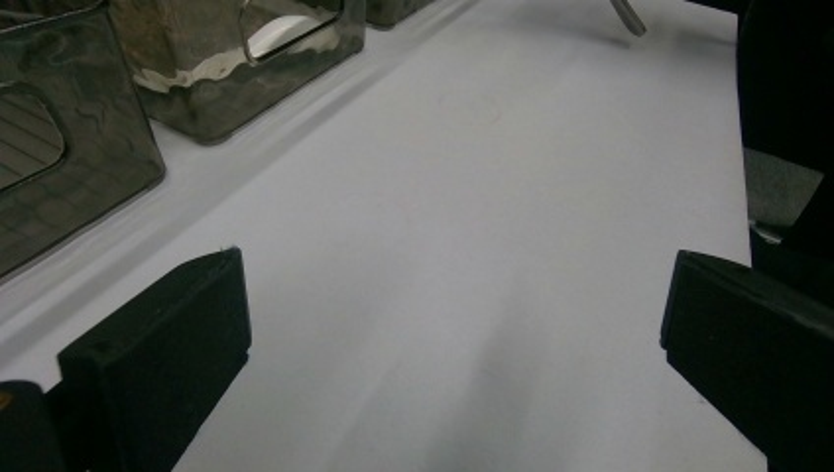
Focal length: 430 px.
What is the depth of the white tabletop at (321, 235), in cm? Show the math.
True size ≈ 31.4 cm
Opposite edges: (77, 235), (746, 235)
Size in pixels = 746 - 77 = 669 px
Depth = focal length * true size / size in pixels = 430 * 31.4 / 669 = 20.2 cm
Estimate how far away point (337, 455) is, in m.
0.131
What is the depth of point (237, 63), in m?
0.206
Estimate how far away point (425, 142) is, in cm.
24.3
